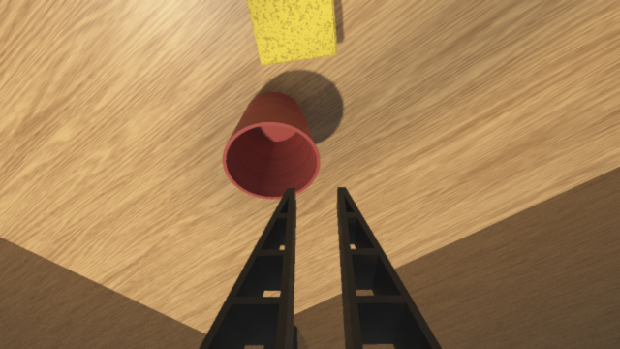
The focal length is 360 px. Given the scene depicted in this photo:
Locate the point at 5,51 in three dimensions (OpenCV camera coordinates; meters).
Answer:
(-0.270, -0.109, 0.321)

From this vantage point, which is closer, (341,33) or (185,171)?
(341,33)

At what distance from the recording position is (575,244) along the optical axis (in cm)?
165.7

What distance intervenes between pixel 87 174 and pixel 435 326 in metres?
2.119

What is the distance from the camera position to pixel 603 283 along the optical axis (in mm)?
1880

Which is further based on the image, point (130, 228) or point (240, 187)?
point (130, 228)

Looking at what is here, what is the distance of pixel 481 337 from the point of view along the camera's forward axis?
2204 millimetres

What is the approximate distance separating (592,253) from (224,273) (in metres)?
1.878

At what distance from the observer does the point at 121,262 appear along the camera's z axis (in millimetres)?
515

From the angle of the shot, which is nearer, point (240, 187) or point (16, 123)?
point (240, 187)

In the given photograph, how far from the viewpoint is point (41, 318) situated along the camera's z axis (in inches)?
71.74

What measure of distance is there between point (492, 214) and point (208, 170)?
37.6 centimetres

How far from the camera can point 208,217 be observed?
18.37 inches

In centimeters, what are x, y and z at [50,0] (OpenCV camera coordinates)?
(-21.2, -14.2, 29.7)

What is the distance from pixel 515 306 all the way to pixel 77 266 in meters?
2.157

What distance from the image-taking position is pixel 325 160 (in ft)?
1.367

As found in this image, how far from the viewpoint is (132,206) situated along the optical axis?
448 mm
